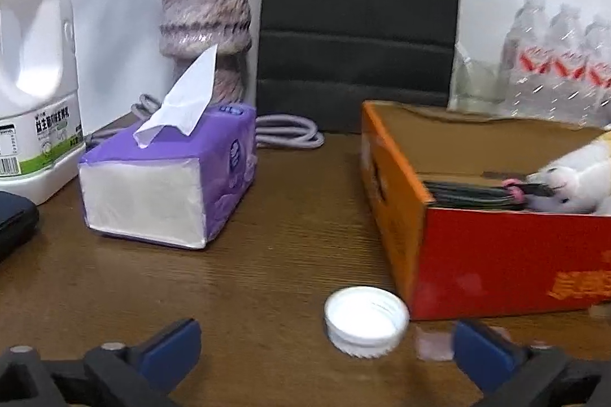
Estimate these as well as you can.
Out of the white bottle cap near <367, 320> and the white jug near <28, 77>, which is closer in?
The white bottle cap.
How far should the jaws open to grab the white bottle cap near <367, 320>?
1.7 inches.
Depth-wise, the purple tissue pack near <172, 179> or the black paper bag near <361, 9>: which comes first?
The purple tissue pack.
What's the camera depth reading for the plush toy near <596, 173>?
11.8 inches.
